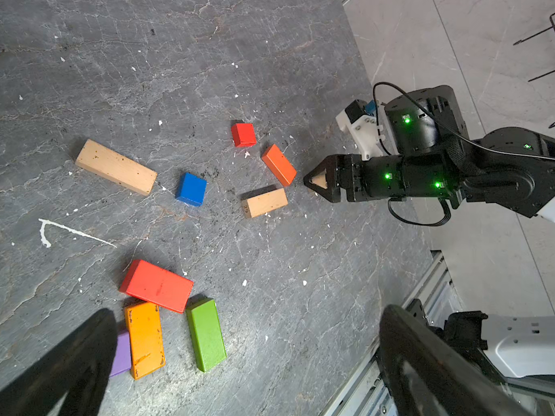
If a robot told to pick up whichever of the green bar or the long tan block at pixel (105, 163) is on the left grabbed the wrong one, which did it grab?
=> the green bar
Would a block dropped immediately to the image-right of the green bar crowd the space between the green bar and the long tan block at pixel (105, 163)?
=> no
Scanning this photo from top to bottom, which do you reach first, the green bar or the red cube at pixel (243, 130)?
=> the red cube
